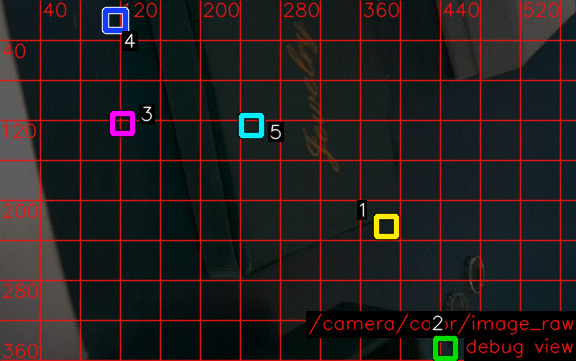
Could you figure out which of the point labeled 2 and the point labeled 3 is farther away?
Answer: the point labeled 2
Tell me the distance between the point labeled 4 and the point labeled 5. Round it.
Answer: 2 inches
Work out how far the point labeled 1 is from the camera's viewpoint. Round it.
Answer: 9 inches
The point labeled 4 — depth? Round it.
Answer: 5 inches
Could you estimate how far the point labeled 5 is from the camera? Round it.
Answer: 5 inches
